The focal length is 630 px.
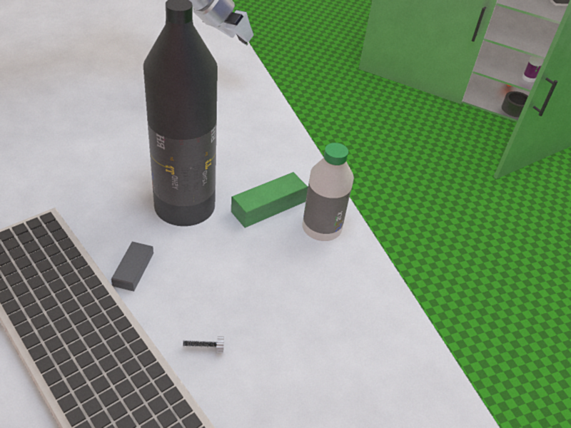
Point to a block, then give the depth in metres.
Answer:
(268, 199), 0.897 metres

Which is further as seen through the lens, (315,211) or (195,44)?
(315,211)

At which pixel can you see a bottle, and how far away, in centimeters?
(181, 119), 75.8 centimeters

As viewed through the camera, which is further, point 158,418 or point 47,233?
point 47,233

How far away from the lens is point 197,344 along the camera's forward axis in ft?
2.44

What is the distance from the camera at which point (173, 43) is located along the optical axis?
2.334 feet

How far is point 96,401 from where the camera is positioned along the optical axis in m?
0.68

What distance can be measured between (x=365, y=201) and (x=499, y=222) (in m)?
0.41

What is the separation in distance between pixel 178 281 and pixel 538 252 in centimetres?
135.3

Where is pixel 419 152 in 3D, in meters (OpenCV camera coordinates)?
(0.451, -0.208, 2.133)

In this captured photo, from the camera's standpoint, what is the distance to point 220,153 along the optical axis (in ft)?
3.31

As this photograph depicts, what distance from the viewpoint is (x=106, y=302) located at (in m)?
0.77

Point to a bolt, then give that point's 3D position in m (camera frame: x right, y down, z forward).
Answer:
(207, 344), at (-0.092, 0.153, 0.745)

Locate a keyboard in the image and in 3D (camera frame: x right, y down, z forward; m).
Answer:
(83, 335), at (-0.234, 0.141, 0.734)

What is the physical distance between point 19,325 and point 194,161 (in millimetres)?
285

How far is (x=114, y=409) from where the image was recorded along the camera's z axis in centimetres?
67.2

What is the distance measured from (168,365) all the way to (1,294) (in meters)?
0.23

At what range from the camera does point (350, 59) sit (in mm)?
2511

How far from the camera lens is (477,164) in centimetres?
211.6

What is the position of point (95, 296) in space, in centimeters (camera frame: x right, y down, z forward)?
(-23.1, 10.0, 77.2)

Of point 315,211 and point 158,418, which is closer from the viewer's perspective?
point 158,418
